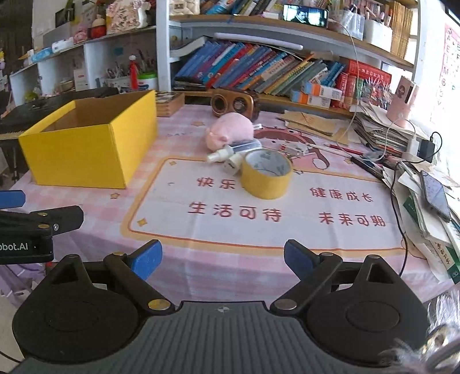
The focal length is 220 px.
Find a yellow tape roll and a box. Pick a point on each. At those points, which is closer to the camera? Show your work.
Yellow tape roll: pixel (270, 182), depth ≈ 31.8 cm
Box: pixel (93, 142), depth ≈ 28.1 cm
Compare the depths: 28.1 < 31.8
Answer: box
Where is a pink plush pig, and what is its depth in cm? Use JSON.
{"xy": [230, 127], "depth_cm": 40.4}
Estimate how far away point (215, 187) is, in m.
0.355
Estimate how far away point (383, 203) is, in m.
0.337
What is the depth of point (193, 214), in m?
0.306
